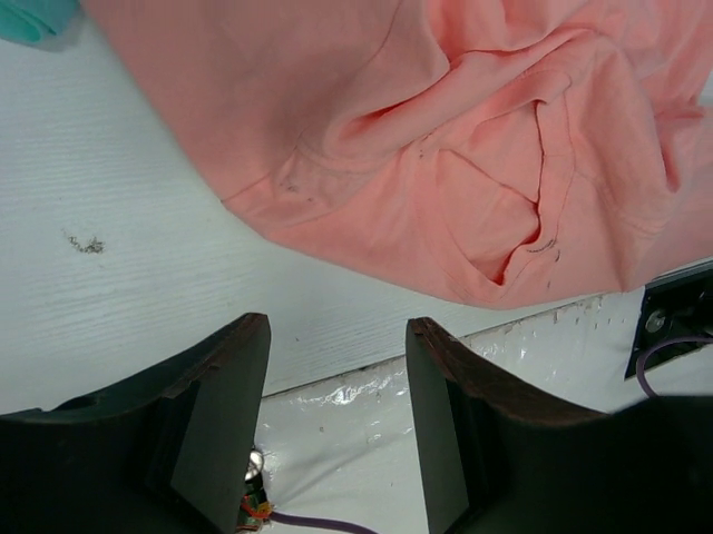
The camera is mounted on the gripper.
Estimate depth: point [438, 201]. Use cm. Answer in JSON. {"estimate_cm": 31.2}
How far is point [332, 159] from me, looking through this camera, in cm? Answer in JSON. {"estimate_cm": 23.7}
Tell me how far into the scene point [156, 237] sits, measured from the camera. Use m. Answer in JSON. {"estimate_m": 0.259}
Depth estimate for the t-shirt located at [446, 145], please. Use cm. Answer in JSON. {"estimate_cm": 29.0}
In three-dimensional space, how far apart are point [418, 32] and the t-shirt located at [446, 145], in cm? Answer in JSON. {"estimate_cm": 9.2}
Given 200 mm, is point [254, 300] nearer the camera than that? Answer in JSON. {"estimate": false}
